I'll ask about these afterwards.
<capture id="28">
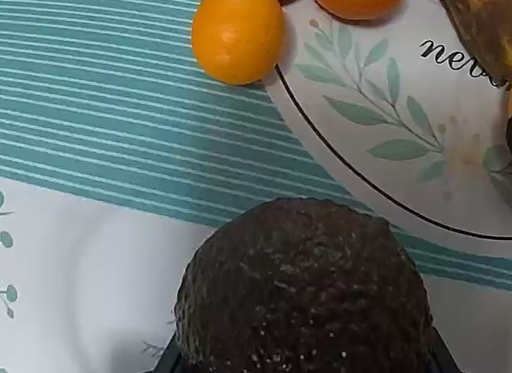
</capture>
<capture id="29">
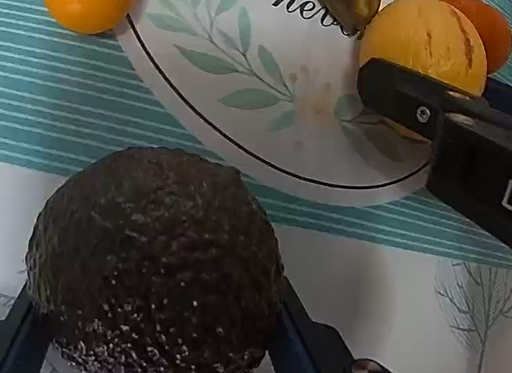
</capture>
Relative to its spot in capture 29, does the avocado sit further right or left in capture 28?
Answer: right
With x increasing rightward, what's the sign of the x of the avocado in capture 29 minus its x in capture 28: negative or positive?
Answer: negative
